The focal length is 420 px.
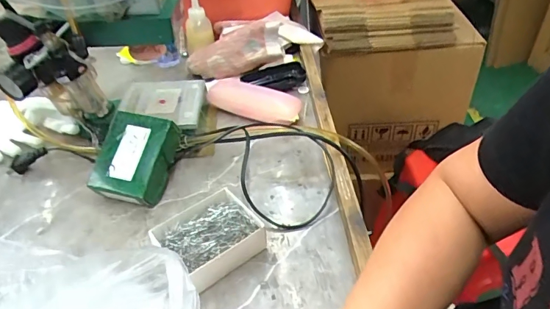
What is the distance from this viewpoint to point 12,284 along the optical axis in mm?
405

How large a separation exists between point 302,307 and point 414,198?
0.502ft

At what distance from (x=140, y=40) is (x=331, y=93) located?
0.44m

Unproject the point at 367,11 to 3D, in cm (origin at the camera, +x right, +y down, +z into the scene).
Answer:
(17.2, -26.6, 77.5)

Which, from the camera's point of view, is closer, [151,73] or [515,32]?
[151,73]

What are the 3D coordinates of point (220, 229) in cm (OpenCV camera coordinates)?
(-5.7, 7.9, 43.8)

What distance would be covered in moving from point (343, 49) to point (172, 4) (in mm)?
366

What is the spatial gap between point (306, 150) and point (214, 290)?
0.803ft

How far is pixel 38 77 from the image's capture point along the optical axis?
1.630ft

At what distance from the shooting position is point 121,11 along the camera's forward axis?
46.6 centimetres

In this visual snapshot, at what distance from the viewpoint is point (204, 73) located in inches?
28.63

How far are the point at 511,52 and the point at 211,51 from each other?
1630mm

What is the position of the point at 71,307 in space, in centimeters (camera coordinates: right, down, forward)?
(-19.3, 14.5, 39.4)

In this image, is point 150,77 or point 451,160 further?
point 150,77

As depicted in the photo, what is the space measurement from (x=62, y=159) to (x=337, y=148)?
390 mm

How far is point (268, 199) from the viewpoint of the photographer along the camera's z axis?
0.53m

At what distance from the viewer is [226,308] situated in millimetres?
415

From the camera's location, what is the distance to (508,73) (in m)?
1.84

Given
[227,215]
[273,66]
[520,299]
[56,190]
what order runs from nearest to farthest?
[520,299] → [227,215] → [56,190] → [273,66]

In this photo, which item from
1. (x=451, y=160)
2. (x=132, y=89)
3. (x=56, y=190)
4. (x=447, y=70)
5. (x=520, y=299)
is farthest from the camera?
(x=447, y=70)

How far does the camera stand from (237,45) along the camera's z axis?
27.59 inches

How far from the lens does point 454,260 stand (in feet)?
1.10

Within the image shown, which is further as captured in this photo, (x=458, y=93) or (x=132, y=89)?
(x=458, y=93)
